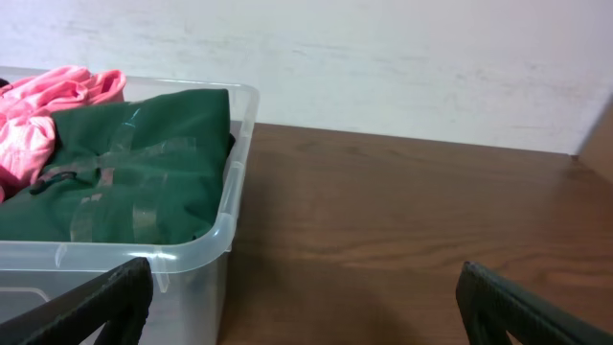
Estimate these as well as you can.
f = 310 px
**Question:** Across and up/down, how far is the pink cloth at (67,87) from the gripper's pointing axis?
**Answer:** The alignment correction needed for the pink cloth at (67,87) in the end effector's frame is 20.7 centimeters left and 2.6 centimeters up.

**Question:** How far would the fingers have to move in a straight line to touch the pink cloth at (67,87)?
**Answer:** The gap between the jaw tips and the pink cloth is about 28.9 centimeters.

